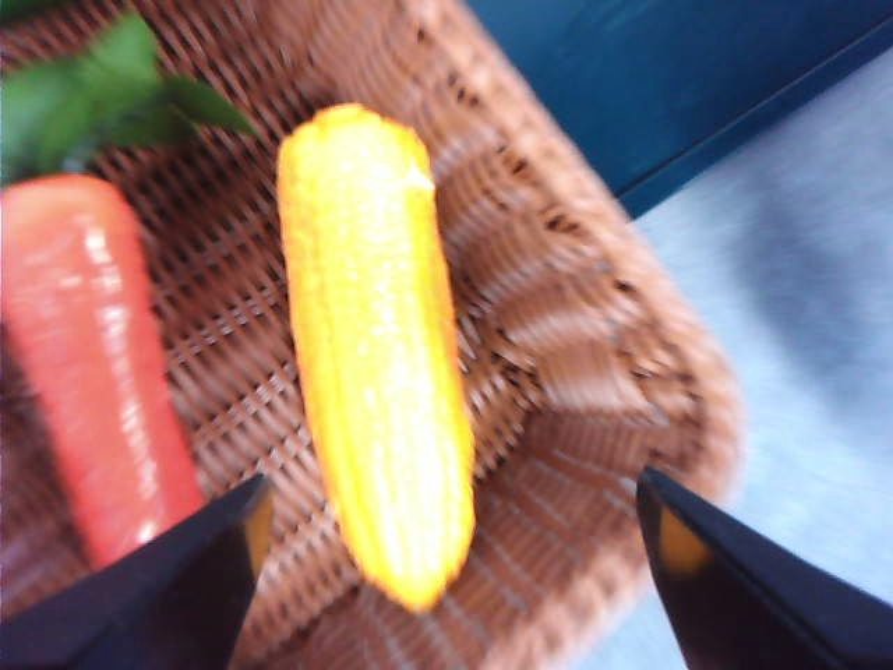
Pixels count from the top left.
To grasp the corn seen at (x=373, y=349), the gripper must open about 4 cm.
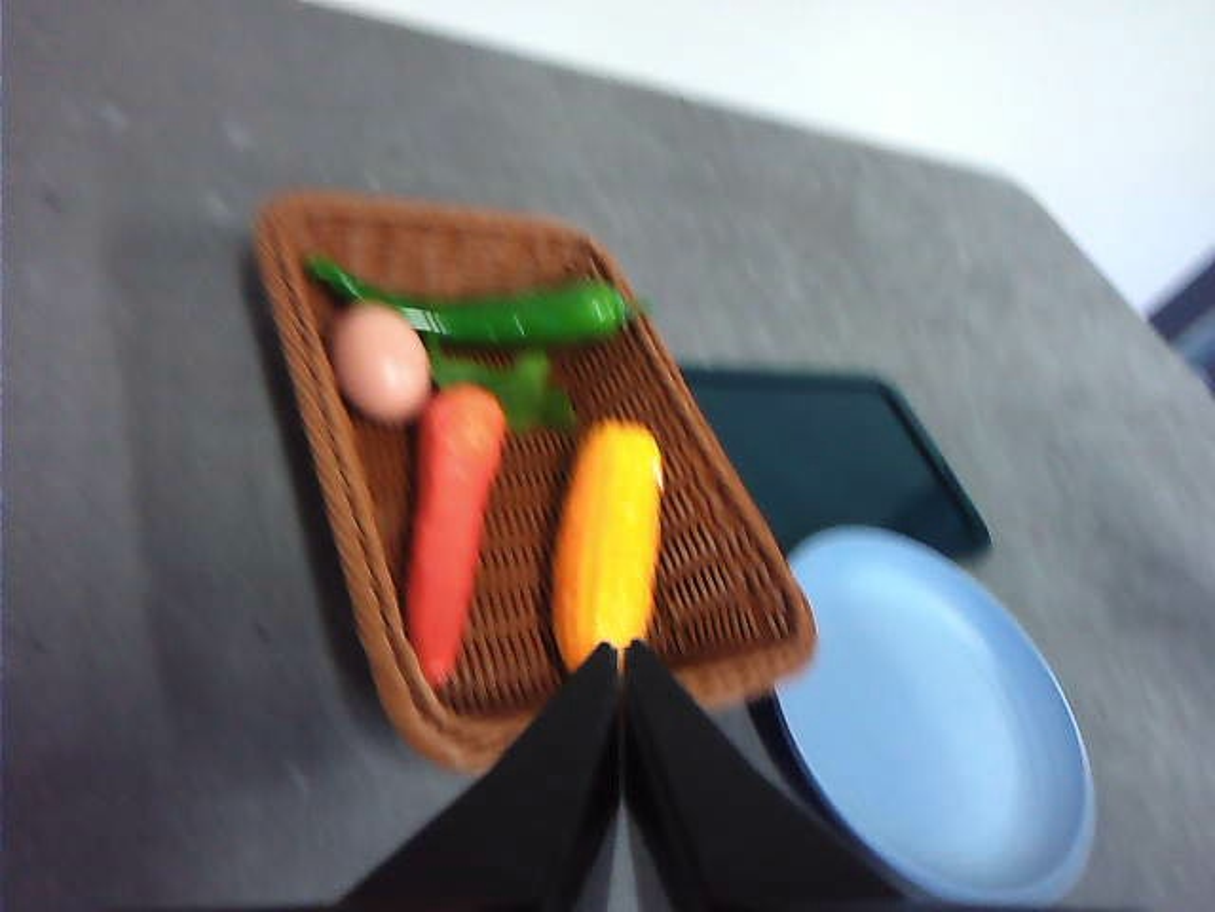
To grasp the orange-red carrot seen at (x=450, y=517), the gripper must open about 3 cm.
